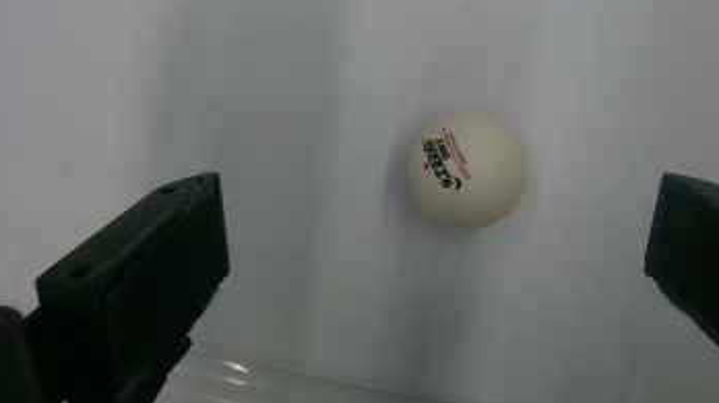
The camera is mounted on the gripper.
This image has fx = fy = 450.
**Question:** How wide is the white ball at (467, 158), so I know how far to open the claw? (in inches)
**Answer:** 1.5 in

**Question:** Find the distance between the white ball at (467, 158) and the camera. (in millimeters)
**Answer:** 139 mm

